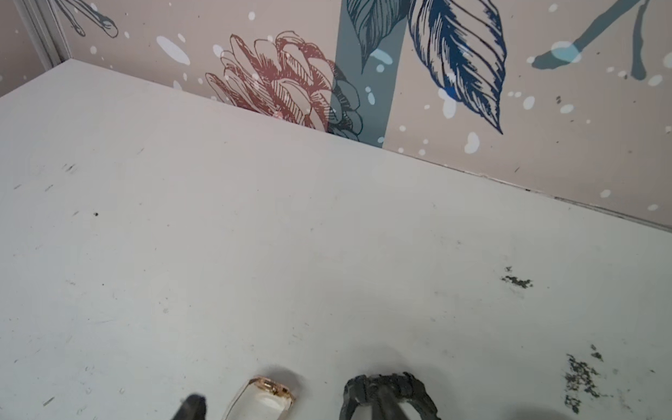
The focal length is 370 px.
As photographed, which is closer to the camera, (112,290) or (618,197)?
(112,290)

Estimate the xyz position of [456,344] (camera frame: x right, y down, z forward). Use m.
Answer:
(0.105, 0.111, 0.346)

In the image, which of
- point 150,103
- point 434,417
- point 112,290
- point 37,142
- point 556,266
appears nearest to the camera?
point 434,417

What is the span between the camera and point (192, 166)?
1.513 ft

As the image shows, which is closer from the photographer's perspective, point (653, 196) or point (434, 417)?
point (434, 417)

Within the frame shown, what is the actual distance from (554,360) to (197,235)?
357 millimetres

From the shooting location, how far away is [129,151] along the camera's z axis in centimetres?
46.8

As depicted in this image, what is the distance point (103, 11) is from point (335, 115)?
0.43m

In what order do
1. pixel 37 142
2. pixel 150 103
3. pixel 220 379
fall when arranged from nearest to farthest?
pixel 220 379 → pixel 37 142 → pixel 150 103

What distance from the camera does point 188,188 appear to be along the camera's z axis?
17.12 inches

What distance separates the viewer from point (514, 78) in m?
0.45

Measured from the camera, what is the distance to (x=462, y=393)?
31.9 centimetres

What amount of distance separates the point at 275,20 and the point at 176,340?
39.9 cm

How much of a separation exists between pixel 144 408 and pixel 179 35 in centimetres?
50.0

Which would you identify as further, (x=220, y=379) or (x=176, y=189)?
(x=176, y=189)

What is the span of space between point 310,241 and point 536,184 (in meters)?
0.32

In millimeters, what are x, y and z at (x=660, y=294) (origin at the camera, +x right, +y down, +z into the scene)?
(316, 77, 410)

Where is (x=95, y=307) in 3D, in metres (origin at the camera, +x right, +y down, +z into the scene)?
(-0.229, 0.086, 0.320)

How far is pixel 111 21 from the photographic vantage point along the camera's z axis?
569 mm

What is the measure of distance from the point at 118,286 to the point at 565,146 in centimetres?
53.0

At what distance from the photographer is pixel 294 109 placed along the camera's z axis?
0.57 meters

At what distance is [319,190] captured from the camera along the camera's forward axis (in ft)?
1.50

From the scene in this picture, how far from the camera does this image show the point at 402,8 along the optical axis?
1.448ft
